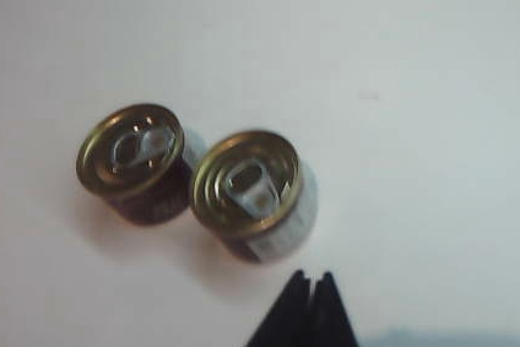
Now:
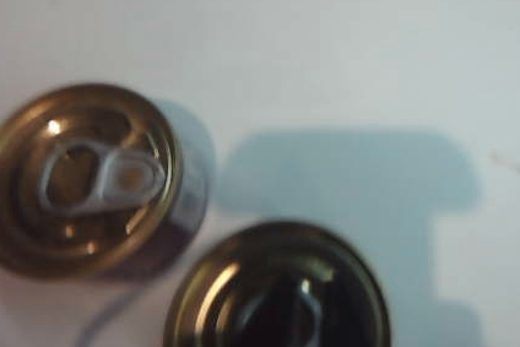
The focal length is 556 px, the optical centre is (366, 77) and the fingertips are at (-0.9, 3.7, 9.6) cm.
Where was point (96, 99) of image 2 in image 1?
[136, 113]
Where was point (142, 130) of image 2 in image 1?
[161, 122]
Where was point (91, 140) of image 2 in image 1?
[136, 131]
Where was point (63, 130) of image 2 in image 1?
[122, 129]
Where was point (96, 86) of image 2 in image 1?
[135, 107]
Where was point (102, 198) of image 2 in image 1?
[145, 152]
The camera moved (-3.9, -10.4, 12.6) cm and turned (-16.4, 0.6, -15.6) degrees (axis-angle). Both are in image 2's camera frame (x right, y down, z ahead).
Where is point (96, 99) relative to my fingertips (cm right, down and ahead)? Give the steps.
In image 1: (136, 113)
Lens distortion: small
Corrected for the turn = (136, 113) rotated by (16.4, -0.6, 15.6) degrees = (141, -114)
Shift in y = -114 - 99 = -213 px
Pixels from centre = -114 - 77 = -191 px
Depth = (focal length * move down - pixels from centre * move ahead) / shift = (556 * (-10.4) - (-191) * 12.6) / (-213) = (-5782.4 - (-2406.6)) / (-213) = -3375.8 / (-213) = 15.8 cm
Right of the camera = (x - centre x) * depth / focal length = (96 - 366) * 15.8 / 556 = -7.7 cm
Down from the camera = (y - centre y) * depth / focal length = (99 - 77) * 15.8 / 556 = 0.6 cm
From the fingertips = (right, down, depth) - fingertips = (-7.7, 0.6, 15.8) - (-0.9, 3.7, 9.6) = (-6.8, -3.1, 6.2) cm
Between the fingers? no
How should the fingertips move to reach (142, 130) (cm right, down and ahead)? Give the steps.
In image 1: (161, 122)
Lens distortion: small
Corrected for the turn = (161, 122) rotated by (16.4, -0.6, 15.6) degrees = (165, -98)
Shift in y = -98 - 130 = -228 px
Pixels from centre = -98 - 77 = -175 px
Depth = (focal length * move down - pixels from centre * move ahead) / shift = (556 * (-10.4) - (-175) * 12.6) / (-228) = (-5782.4 - (-2205)) / (-228) = -3577.4 / (-228) = 15.7 cm
Right of the camera = (x - centre x) * depth / focal length = (142 - 366) * 15.7 / 556 = -6.3 cm
Down from the camera = (y - centre y) * depth / focal length = (130 - 77) * 15.7 / 556 = 1.5 cm
From the fingertips = (right, down, depth) - fingertips = (-6.3, 1.5, 15.7) - (-0.9, 3.7, 9.6) = (-5.4, -2.2, 6.1) cm
Between the fingers? no
